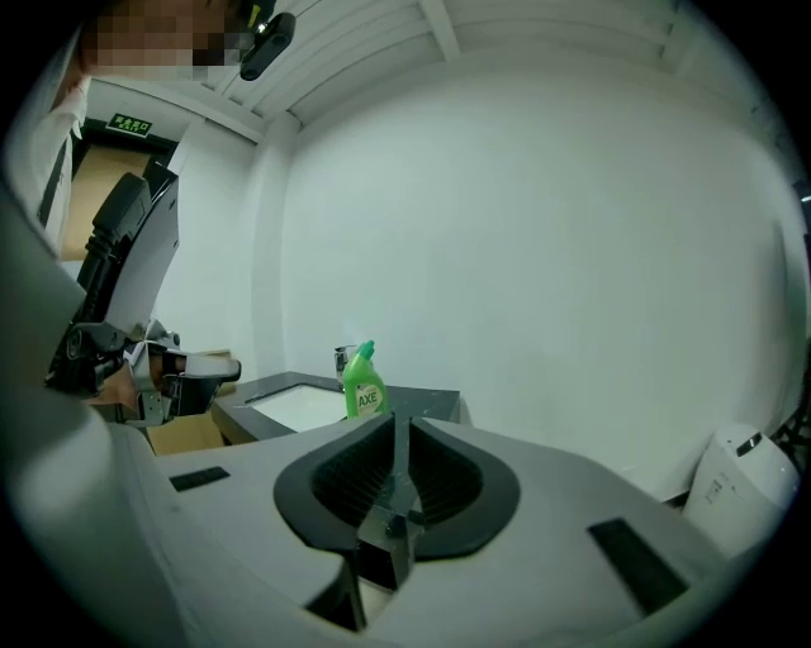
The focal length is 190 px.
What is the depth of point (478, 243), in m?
0.615
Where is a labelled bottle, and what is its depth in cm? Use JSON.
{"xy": [363, 381], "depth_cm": 34.6}
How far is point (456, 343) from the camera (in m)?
0.662
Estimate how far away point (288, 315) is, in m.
1.015
